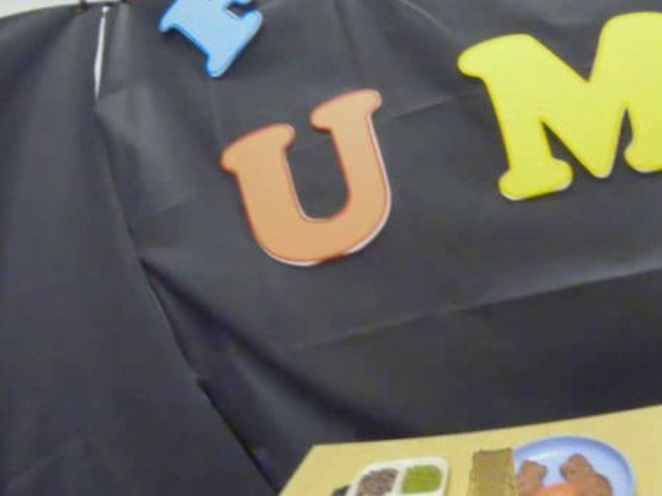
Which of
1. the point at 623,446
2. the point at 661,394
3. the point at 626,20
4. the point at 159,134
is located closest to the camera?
the point at 623,446

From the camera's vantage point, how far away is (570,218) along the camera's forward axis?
2.154ft

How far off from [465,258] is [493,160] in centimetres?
19.1

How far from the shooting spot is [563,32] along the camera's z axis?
600mm

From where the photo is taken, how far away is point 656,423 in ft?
1.575

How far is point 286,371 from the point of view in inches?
35.69

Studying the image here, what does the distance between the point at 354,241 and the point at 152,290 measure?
47.4 cm

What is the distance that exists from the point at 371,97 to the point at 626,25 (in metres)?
0.439

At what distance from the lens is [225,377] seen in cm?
97.4

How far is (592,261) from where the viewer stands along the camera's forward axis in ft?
2.116

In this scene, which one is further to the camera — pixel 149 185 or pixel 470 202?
pixel 149 185

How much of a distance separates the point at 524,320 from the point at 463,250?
6.64 inches

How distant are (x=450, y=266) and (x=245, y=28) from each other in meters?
0.700

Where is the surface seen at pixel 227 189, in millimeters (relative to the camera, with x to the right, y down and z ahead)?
(-216, -138, 918)

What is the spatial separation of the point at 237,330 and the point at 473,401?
490 mm

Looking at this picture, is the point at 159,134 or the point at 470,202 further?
the point at 159,134

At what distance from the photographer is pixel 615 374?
64.1 cm

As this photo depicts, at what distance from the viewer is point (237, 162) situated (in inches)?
34.94

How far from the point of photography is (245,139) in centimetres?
87.6

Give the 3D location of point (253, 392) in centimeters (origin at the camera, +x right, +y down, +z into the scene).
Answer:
(-18.6, 34.2, 96.5)

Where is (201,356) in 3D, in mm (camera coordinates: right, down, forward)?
(-297, 247, 967)

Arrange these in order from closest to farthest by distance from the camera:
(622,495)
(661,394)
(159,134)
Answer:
(622,495) < (661,394) < (159,134)

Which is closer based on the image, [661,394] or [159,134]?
[661,394]
